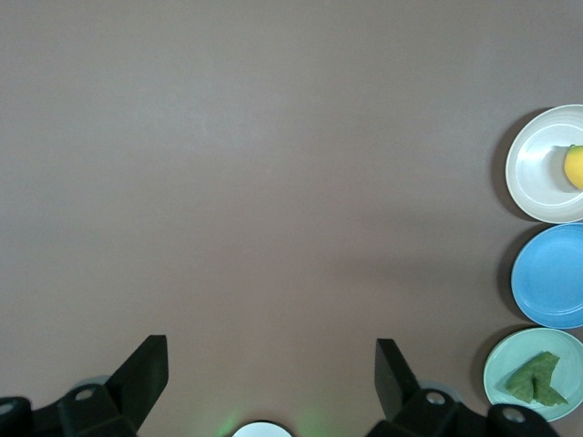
Seen from the camera, the spot at pixel (250, 383) lies at a depth of 28.0 in.
From the lens, the spot at pixel (247, 82) is about 24.0 in away.
Of the spot at pixel (493, 358) and the spot at pixel (562, 25), the one farther from the camera is the spot at pixel (493, 358).
The spot at pixel (141, 240) sits 26.3 in from the camera.
The distance from the spot at pixel (250, 383) to the spot at pixel (201, 342) is 5.1 in.
The spot at pixel (198, 152) lies at roughly 24.9 in from the camera.
In camera coordinates, the spot at pixel (201, 342) has a depth of 27.5 in.
